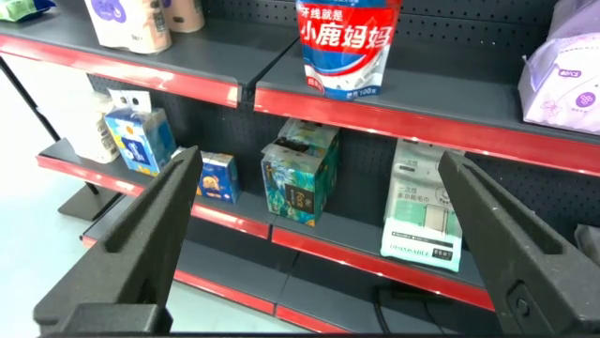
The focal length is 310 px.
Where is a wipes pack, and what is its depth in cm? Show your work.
Position in the image: (562, 80)
Edges: (558, 37), (558, 128)
Apparent size = 128 − 37 = 91 px
Real size ≈ 12.2 cm
Depth = focal length × real size ÷ apparent size = 310 × 12.2 ÷ 91 = 41.6 cm
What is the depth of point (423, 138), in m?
0.46
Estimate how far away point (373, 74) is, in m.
0.47
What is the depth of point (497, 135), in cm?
43.1
